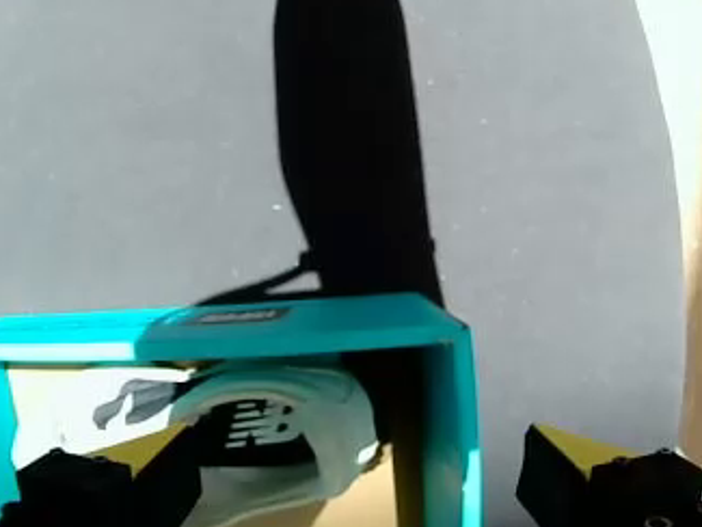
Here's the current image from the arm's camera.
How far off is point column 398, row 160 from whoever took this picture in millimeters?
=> ~313 mm.
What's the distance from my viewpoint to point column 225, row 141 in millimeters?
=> ~315 mm.
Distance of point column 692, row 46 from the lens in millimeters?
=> ~1020 mm.
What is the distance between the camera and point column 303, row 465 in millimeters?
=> ~258 mm.
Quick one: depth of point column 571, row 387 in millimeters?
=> ~316 mm.
